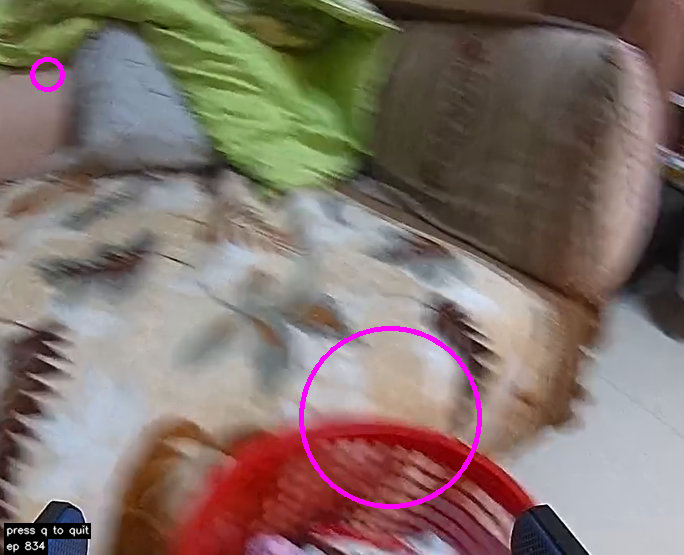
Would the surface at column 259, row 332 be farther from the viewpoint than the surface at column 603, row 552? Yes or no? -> no
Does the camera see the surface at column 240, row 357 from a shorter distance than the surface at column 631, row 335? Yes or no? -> yes
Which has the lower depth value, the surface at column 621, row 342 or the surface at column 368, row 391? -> the surface at column 368, row 391
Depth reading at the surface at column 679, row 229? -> 165.6 cm
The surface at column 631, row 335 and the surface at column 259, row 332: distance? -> 150.9 cm
